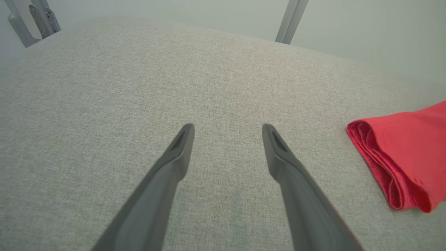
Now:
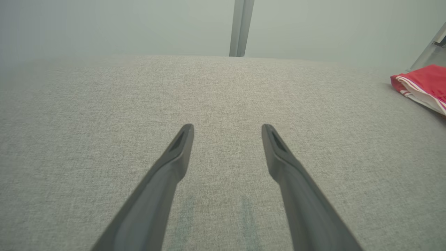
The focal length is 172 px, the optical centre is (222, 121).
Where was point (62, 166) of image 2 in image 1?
[154, 91]
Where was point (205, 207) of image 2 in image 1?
[257, 140]
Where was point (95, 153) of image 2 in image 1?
[177, 88]
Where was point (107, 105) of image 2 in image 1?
[183, 58]
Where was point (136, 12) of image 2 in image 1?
out of view
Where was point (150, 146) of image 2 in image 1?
[217, 93]
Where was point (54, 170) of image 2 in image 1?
[149, 92]
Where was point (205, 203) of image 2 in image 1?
[257, 137]
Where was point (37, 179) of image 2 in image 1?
[136, 95]
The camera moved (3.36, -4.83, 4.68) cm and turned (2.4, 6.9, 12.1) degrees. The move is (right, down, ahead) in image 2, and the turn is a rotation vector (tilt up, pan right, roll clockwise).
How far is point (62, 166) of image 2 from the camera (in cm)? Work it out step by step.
Same point in image 1: (154, 91)
Lens distortion: too large to triangulate
Estimated depth ≈ 14.9 cm
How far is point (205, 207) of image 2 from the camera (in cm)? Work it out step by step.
Same point in image 1: (257, 140)
Lens distortion: small
Without the rotation = (257, 140) rotated by (-2.4, -6.9, -12.1) degrees = (240, 141)
Shift in y = 141 - 207 = -66 px
Pixels from centre = 141 - 121 = 20 px
Depth = (focal length × move down - pixels from centre × move ahead) / shift = (172 × (-4.83) - 20 × 4.68) / (-66) = (-830.76 - 93.6) / (-66) = -924.36 / (-66) = 14.0 cm
